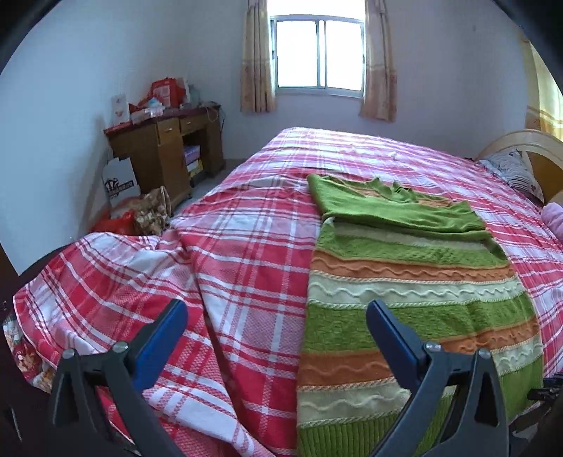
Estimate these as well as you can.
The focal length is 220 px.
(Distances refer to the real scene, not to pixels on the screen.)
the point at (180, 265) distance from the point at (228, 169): 227.0 centimetres.
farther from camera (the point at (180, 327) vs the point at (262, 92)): The point at (262, 92).
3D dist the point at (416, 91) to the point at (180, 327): 263.2 centimetres.
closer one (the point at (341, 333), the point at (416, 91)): The point at (341, 333).
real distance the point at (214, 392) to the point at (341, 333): 13.1 centimetres.
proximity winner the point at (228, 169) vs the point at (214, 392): The point at (214, 392).
